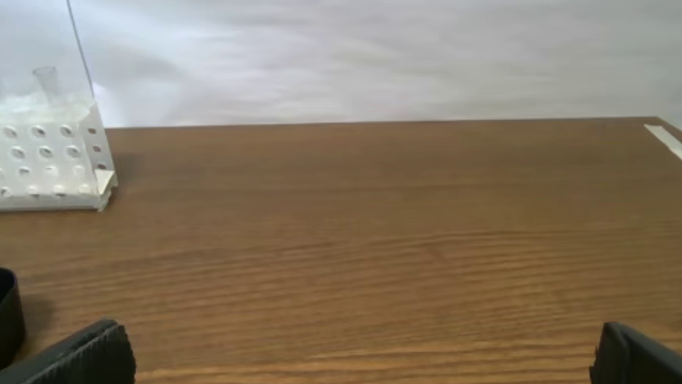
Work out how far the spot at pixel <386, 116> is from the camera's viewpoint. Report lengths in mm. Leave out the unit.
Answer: 638
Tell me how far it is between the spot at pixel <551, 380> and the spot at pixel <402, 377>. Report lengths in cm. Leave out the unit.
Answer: 9.5
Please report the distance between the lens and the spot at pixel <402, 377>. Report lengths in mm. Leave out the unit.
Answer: 293
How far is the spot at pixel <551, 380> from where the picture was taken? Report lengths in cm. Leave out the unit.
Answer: 29.1
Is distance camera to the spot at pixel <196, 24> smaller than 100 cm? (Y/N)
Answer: Y
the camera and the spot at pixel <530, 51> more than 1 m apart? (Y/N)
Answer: N
